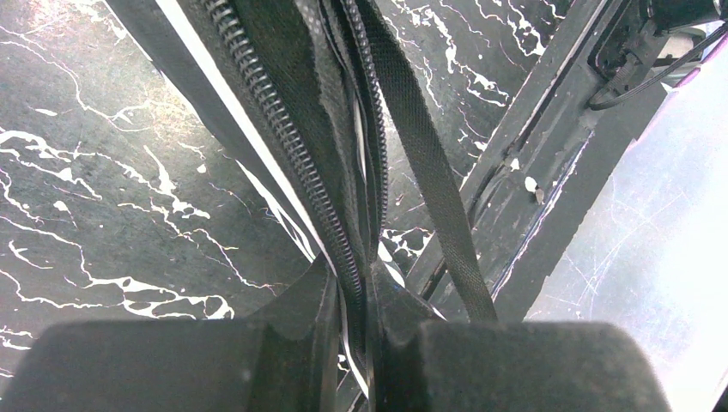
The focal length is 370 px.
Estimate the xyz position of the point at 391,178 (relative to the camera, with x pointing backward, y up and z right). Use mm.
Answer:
(-317, 26, 30)

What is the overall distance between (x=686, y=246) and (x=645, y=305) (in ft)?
0.310

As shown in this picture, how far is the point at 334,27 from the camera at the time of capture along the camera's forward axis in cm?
8.6

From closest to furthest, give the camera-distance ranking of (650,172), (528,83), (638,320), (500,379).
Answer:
(500,379)
(528,83)
(650,172)
(638,320)

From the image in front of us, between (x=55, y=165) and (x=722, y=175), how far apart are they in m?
0.703

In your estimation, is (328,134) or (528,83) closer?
(328,134)

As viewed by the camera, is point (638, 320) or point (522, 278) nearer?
point (522, 278)

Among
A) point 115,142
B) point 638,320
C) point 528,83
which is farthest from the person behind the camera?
point 638,320

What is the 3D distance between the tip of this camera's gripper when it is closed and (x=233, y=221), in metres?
0.159

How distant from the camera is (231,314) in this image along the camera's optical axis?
29.3 centimetres

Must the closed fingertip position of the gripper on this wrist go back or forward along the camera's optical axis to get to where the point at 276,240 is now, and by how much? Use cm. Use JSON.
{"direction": "forward", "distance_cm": 14.5}

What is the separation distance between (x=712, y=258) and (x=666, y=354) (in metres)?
0.146

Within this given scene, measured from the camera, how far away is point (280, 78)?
77 millimetres

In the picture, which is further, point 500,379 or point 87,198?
point 87,198

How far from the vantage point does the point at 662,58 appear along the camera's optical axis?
386mm

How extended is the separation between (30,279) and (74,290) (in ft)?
0.084

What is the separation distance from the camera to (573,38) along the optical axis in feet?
1.160

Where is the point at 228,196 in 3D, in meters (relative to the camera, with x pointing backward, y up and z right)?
(-0.276, 0.010, -0.095)

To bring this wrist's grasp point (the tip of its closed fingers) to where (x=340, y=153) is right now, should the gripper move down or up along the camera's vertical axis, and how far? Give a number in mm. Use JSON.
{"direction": "up", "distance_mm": 32}

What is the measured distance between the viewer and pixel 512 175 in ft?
1.195

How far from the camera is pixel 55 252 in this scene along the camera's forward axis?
24.5cm

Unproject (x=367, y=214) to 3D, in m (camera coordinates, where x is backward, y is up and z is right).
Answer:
(-0.109, -0.001, 0.003)

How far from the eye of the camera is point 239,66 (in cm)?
7.3

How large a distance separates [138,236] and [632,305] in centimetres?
54.8

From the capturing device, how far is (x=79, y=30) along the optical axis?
8.92 inches

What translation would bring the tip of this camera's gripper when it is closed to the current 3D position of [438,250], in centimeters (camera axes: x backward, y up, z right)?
(-20.0, -2.0, 7.8)

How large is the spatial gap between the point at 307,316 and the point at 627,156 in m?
0.460
